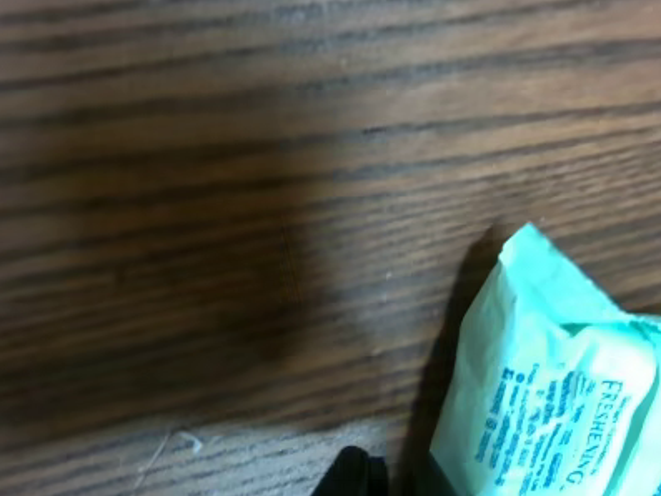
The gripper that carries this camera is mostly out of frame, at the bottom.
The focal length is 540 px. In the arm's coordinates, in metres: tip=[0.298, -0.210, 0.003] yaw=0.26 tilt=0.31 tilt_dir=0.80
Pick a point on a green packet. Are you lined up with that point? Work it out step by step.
Green packet: at (621, 410)
Going straight down, the gripper lands at: (365, 435)
Error right in the image ≈ 0.039 m
Error up in the image ≈ 0.013 m
Image right, in the arm's axes = (cos(yaw), sin(yaw)) = (cos(0.26), sin(0.26)) = (0.966, 0.257)
Image up, in the arm's axes = (-sin(yaw), cos(yaw)) = (-0.257, 0.966)
Move = error right × image right + error up × image up = 0.039 × (0.966, 0.257) + 0.013 × (-0.257, 0.966) = (0.034, 0.023) m
Goal = tip + move = (0.298, -0.210) + (0.034, 0.023) = (0.332, -0.187) m
Length of the move = √(0.034² + 0.023²) = 0.041 m
Lined up (within 0.02 m)? 0.041 ≥ 0.02, so no
